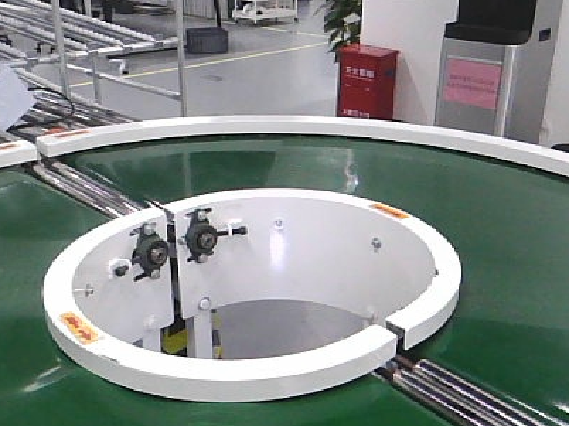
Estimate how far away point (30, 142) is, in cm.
164.2
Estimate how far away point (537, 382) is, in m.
0.877
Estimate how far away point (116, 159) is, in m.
1.754
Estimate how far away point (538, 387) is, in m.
0.869
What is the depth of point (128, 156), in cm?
175.6
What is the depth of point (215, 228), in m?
1.325
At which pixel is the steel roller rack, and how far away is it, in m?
(7, 67), 2.036 m
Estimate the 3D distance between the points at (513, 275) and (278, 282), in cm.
47.6
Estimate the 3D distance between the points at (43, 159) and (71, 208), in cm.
32.6
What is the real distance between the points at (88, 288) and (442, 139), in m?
0.984
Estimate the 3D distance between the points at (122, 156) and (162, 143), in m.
0.106
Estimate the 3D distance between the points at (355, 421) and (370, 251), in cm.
53.7
